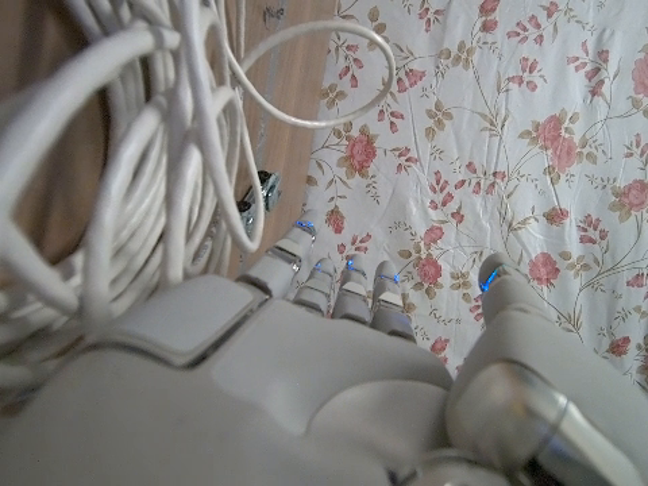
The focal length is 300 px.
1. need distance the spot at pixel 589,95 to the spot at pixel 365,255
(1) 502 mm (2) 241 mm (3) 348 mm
(1) 502 mm
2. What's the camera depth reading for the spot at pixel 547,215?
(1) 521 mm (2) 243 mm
(1) 521 mm
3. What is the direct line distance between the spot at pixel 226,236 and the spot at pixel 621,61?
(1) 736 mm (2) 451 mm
(1) 736 mm
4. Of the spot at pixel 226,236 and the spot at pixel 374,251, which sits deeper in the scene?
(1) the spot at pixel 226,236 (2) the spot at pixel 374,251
(2) the spot at pixel 374,251
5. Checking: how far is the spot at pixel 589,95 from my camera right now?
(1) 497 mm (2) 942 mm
(1) 497 mm
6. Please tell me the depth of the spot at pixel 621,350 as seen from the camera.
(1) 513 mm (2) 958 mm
(1) 513 mm
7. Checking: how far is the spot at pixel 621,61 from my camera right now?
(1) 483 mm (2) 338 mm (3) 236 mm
(1) 483 mm
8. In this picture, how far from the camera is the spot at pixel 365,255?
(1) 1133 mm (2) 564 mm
(2) 564 mm
